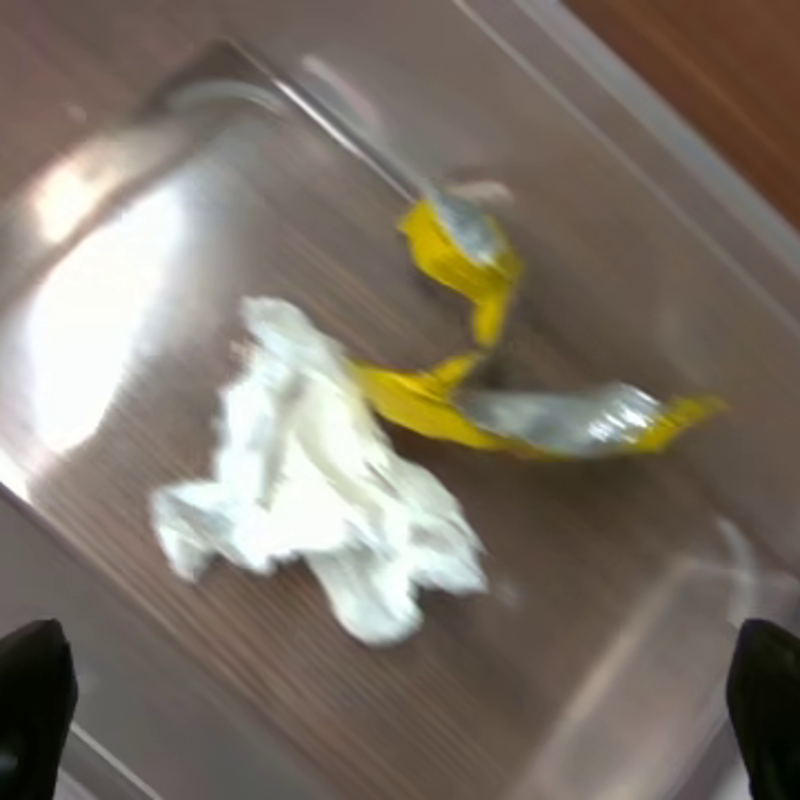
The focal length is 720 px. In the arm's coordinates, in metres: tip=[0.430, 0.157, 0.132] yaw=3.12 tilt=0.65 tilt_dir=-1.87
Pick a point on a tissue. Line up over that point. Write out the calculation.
Tissue: at (314, 496)
Going straight down, the gripper lands at: (316, 582)
Error right in the image ≈ -0.004 m
Error up in the image ≈ 0.024 m
Image right, in the arm's axes = (cos(yaw), sin(yaw)) = (cos(3.12), sin(3.12)) = (-1.000, 0.022)
Image up, in the arm's axes = (-sin(yaw), cos(yaw)) = (-0.022, -1.000)
Move = error right × image right + error up × image up = -0.004 × (-1.000, 0.022) + 0.024 × (-0.022, -1.000) = (0.003, -0.024) m
New position = tip + move = (0.430, 0.157) + (0.003, -0.024) = (0.433, 0.133) m
Distance to move = √(0.003² + (-0.024)²) = 0.024 m
Lined up to begin with (within 0.02 m)? 0.024 ≥ 0.02, so no
